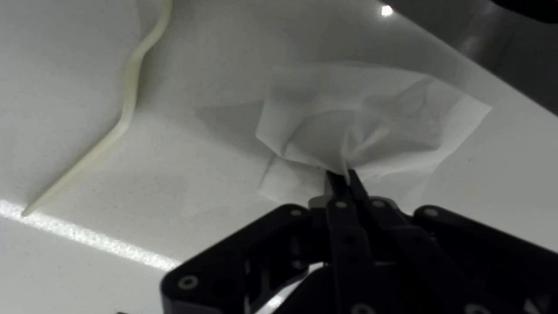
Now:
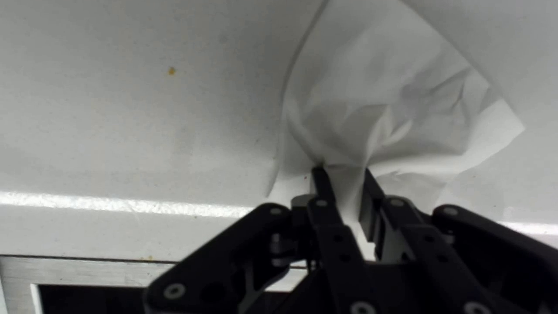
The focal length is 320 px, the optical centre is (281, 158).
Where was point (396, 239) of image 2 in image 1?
on the gripper
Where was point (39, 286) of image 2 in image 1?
out of view
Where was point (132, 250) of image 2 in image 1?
out of view
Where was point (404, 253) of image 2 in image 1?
on the gripper
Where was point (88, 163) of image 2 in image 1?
hidden
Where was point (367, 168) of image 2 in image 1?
moved
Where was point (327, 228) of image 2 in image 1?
on the gripper
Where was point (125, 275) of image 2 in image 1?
out of view
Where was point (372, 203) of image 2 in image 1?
on the gripper
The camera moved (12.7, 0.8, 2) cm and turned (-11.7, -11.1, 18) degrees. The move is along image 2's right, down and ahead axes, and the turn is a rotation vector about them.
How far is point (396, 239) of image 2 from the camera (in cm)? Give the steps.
Match in image 1: it moves with the camera, so can't triangulate
Estimated depth ≈ 10.8 cm
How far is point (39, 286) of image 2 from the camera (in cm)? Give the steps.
Match in image 1: out of view, so can't triangulate
Estimated depth ≈ 18.2 cm
